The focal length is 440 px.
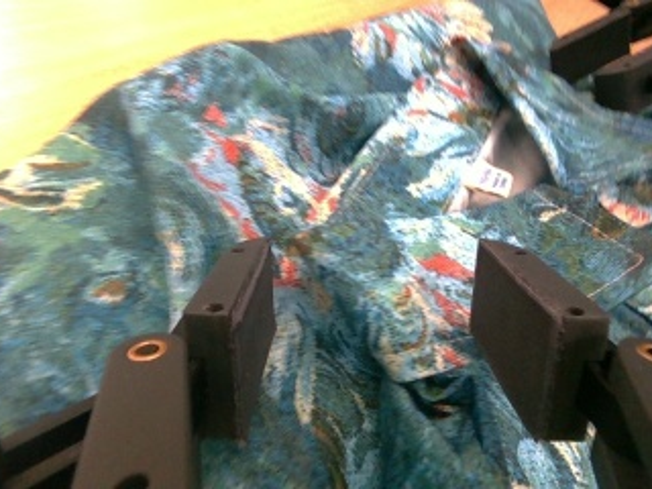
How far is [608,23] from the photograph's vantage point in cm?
20.7

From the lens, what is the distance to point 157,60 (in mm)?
179

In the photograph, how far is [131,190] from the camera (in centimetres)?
12.8

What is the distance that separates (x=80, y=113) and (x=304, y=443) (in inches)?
5.05

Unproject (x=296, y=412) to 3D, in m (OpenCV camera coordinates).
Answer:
(-0.006, 0.036, 0.094)

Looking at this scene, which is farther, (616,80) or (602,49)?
(602,49)

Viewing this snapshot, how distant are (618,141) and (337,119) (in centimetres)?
12.1

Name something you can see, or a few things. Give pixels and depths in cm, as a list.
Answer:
- white label (494, 178): 16.9 cm

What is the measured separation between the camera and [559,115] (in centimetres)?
18.7

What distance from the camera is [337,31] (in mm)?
187

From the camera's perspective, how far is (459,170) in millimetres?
168

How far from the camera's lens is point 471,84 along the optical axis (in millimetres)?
194

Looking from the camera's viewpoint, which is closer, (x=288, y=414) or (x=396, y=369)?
(x=288, y=414)

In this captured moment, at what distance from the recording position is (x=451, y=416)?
0.099 metres

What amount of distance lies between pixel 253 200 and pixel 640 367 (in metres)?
0.105

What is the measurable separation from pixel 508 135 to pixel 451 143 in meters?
0.029

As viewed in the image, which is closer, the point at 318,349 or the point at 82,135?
the point at 318,349

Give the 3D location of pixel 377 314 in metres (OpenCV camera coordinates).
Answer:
(0.014, 0.019, 0.120)
